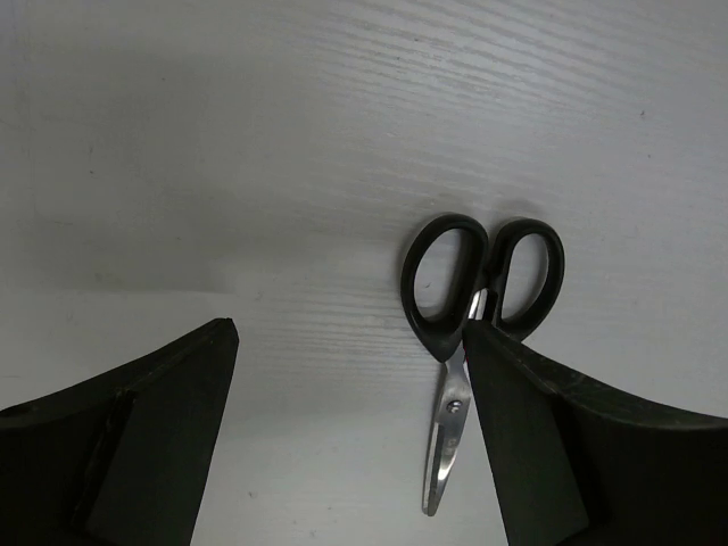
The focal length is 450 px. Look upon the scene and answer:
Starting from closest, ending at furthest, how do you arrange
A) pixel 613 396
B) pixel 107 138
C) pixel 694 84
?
pixel 613 396 → pixel 107 138 → pixel 694 84

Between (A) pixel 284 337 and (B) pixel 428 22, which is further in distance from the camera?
(A) pixel 284 337

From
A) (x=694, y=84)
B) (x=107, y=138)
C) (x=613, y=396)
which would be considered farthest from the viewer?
(x=694, y=84)

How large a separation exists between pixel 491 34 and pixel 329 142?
63 millimetres

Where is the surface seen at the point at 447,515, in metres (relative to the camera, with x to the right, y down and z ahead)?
(0.042, 0.122, 0.229)

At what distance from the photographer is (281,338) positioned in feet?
0.57

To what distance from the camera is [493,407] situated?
4.65 inches

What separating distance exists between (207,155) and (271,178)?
0.02 m

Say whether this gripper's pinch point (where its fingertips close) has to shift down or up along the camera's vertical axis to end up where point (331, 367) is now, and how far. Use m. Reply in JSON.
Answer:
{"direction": "down", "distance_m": 0.020}

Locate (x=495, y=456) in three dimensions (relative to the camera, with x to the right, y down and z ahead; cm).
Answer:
(3.4, 4.7, 11.7)

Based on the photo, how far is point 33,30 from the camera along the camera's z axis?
4.87 inches

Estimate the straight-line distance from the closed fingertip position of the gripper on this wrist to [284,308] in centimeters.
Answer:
3.2

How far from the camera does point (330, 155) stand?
149mm

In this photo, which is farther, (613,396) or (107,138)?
(107,138)

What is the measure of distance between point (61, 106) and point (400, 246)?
4.57 inches

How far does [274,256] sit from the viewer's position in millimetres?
160

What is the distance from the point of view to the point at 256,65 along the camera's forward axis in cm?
13.5

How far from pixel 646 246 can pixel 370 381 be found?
12.8cm

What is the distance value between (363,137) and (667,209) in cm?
12.7

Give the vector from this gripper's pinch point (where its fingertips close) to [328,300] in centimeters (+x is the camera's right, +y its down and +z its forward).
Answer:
(-0.9, -0.8, 2.1)

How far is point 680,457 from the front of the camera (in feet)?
0.16

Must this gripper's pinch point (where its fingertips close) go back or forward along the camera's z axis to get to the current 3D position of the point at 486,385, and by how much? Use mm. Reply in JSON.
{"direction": "back", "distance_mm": 25}

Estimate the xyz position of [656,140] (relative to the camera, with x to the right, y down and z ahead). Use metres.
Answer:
(0.109, -0.052, 0.165)

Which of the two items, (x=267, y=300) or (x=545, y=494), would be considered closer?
(x=545, y=494)

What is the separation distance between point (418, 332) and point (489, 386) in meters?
0.06

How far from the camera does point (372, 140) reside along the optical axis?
0.15 meters

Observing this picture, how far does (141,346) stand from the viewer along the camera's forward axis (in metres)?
0.17
